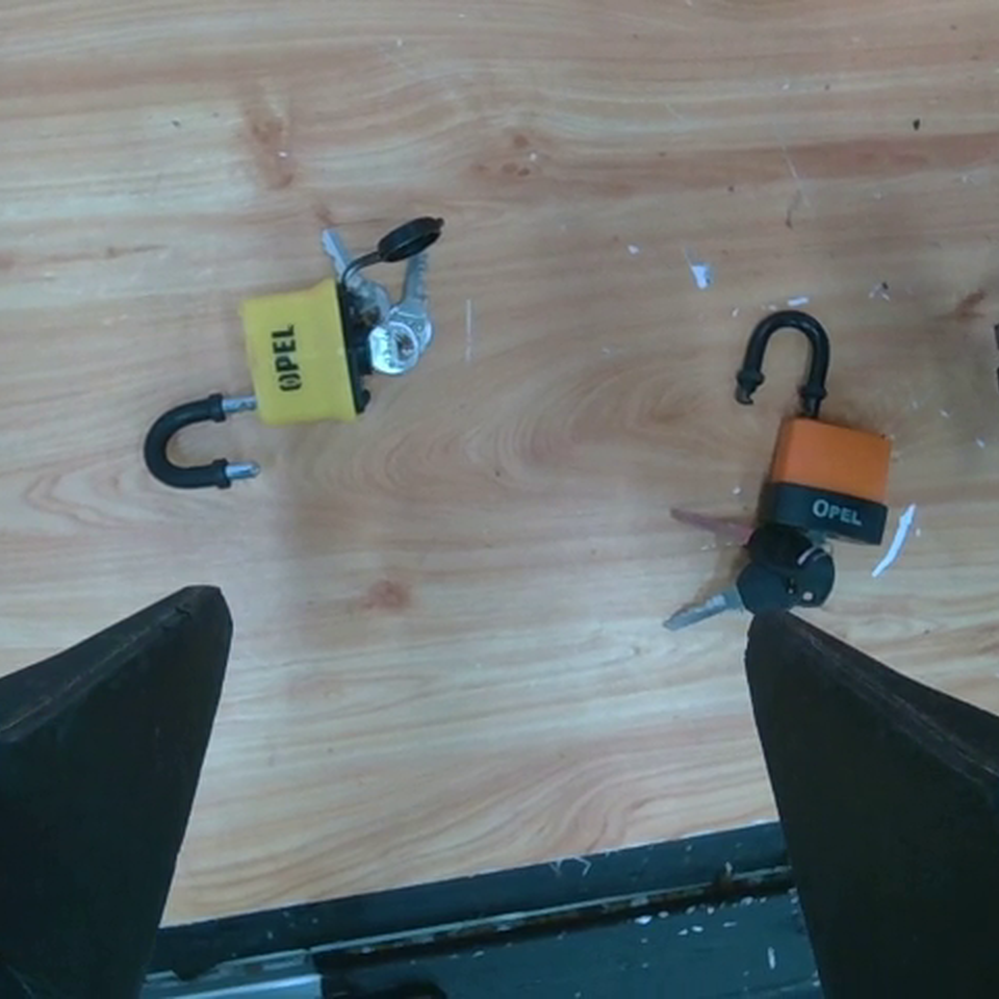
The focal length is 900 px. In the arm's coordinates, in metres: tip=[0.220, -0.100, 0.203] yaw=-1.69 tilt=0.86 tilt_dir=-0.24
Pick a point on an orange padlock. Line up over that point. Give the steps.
Orange padlock: at (827, 475)
Where the gripper would land: (414, 545)
Offset right in the image ~ 0.155 m
Offset up in the image ~ 0.031 m
Image right, in the arm's axes = (cos(yaw), sin(yaw)) = (cos(-1.69), sin(-1.69)) = (-0.119, -0.993)
Image up, in the arm's axes = (-sin(yaw), cos(yaw)) = (0.993, -0.119)
Move = offset right * image right + offset up * image up = 0.155 * (-0.119, -0.993) + 0.031 * (0.993, -0.119) = (0.012, -0.158) m
Goal = tip + move = (0.220, -0.100) + (0.012, -0.158) = (0.232, -0.258) m
Distance to move = sqrt(0.012**2 + (-0.158)**2) = 0.158 m
Lined up to begin with (within 0.02 m)? 0.158 >= 0.02, so no
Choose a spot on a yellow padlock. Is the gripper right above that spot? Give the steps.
Yellow padlock: at (298, 354)
Where the gripper would land: (414, 545)
Offset right in the image ~ -0.042 m
Offset up in the image ~ 0.066 m
Image right, in the arm's axes = (cos(yaw), sin(yaw)) = (cos(-1.69), sin(-1.69)) = (-0.119, -0.993)
Image up, in the arm's axes = (-sin(yaw), cos(yaw)) = (0.993, -0.119)
Move = offset right * image right + offset up * image up = -0.042 * (-0.119, -0.993) + 0.066 * (0.993, -0.119) = (0.071, 0.034) m
Goal = tip + move = (0.220, -0.100) + (0.071, 0.034) = (0.291, -0.066) m
Distance to move = sqrt(0.071**2 + 0.034**2) = 0.079 m
Lined up (within 0.02 m)? 0.079 >= 0.02, so no
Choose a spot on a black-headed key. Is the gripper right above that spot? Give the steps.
Black-headed key: at (781, 583)
Where the gripper would land: (414, 545)
Offset right in the image ~ 0.139 m
Offset up in the image ~ -0.012 m
Image right, in the arm's axes = (cos(yaw), sin(yaw)) = (cos(-1.69), sin(-1.69)) = (-0.119, -0.993)
Image up, in the arm's axes = (-sin(yaw), cos(yaw)) = (0.993, -0.119)
Move = offset right * image right + offset up * image up = 0.139 * (-0.119, -0.993) + (-0.012) * (0.993, -0.119) = (-0.028, -0.137) m
Goal = tip + move = (0.220, -0.100) + (-0.028, -0.137) = (0.192, -0.237) m
Distance to move = sqrt((-0.028)**2 + (-0.137)**2) = 0.140 m
Lined up (within 0.02 m)? 0.140 >= 0.02, so no
